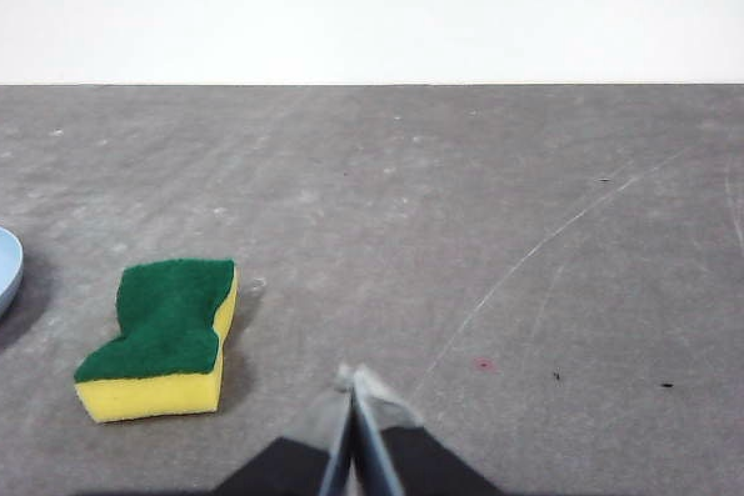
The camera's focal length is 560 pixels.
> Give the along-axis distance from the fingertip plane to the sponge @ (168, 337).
approximately 14.1 cm
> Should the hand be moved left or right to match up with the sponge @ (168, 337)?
left
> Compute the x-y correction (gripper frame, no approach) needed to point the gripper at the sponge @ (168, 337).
left: 9.4 cm, down: 6.1 cm
